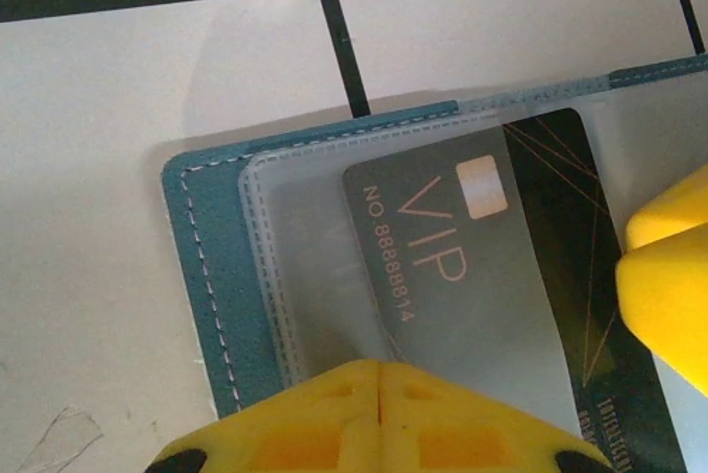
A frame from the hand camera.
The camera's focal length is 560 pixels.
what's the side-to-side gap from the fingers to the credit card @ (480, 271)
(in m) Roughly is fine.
right by 0.02

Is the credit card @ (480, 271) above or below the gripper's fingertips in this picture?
above

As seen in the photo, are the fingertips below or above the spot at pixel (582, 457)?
above

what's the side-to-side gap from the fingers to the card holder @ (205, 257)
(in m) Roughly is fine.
left by 0.03

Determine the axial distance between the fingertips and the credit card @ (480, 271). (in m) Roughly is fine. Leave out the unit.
0.02

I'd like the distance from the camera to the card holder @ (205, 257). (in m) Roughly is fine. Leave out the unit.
0.09

